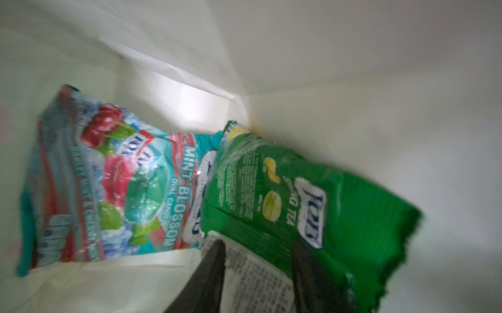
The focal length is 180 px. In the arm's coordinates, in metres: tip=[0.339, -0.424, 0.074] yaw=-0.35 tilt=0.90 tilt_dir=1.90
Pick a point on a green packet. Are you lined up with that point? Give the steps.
Green packet: pixel (271, 184)
Where the gripper would land, going straight down: (257, 249)
Gap right in the image: about 0.005 m
Gap up in the image: about 0.033 m
Image right, in the arm's axes = (cos(yaw), sin(yaw)) = (cos(-0.35), sin(-0.35)) = (0.939, -0.343)
Image up, in the arm's axes = (-sin(yaw), cos(yaw)) = (0.343, 0.939)
Move = gap right * image right + gap up * image up = 0.005 * (0.939, -0.343) + 0.033 * (0.343, 0.939) = (0.016, 0.029) m
Goal = tip + move = (0.339, -0.424) + (0.016, 0.029) = (0.355, -0.395) m
Distance to move = sqrt(0.016^2 + 0.029^2) = 0.033 m
Lined up (within 0.02 m)? 0.033 >= 0.02, so no
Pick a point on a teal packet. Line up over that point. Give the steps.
Teal packet: pixel (109, 176)
Where the gripper would land, going straight down: (257, 249)
Gap right in the image: about -0.114 m
Gap up in the image: about 0.039 m
Image right, in the arm's axes = (cos(yaw), sin(yaw)) = (cos(-0.35), sin(-0.35)) = (0.939, -0.343)
Image up, in the arm's axes = (-sin(yaw), cos(yaw)) = (0.343, 0.939)
Move = gap right * image right + gap up * image up = -0.114 * (0.939, -0.343) + 0.039 * (0.343, 0.939) = (-0.094, 0.076) m
Goal = tip + move = (0.339, -0.424) + (-0.094, 0.076) = (0.245, -0.348) m
Distance to move = sqrt((-0.094)^2 + 0.076^2) = 0.121 m
Already lined up (within 0.02 m)? 0.121 >= 0.02, so no
